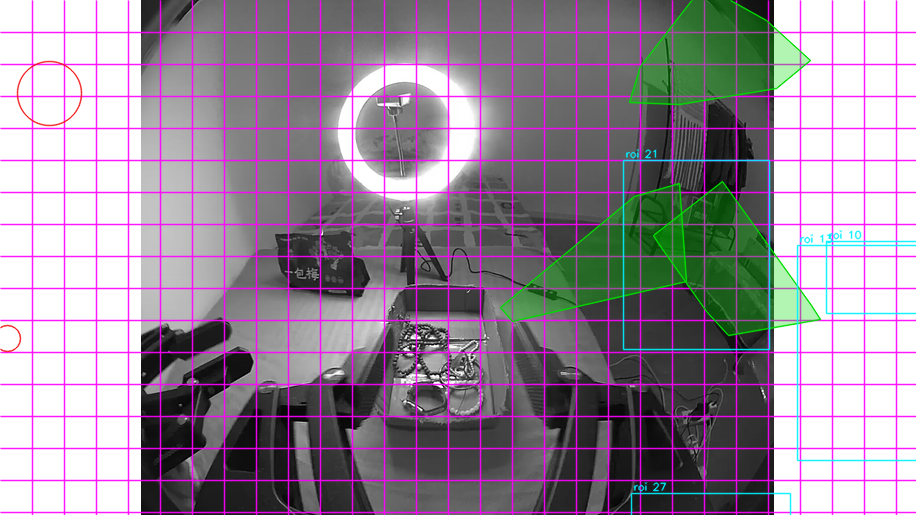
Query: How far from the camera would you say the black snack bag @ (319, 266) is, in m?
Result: 0.500m
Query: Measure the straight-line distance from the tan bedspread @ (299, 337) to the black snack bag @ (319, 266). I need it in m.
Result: 0.172m
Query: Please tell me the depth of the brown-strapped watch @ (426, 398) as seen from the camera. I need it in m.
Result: 0.316m
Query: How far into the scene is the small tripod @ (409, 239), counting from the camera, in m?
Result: 0.484m
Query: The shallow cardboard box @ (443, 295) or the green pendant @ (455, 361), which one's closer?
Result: the green pendant
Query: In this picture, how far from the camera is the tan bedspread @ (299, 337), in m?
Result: 0.405m
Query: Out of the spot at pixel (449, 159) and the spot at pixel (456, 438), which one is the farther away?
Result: the spot at pixel (449, 159)
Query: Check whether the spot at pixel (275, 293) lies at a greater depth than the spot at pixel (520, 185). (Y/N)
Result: N
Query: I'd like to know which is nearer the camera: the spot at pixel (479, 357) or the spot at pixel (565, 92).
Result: the spot at pixel (479, 357)
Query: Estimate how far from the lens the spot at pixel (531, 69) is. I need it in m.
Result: 1.173m
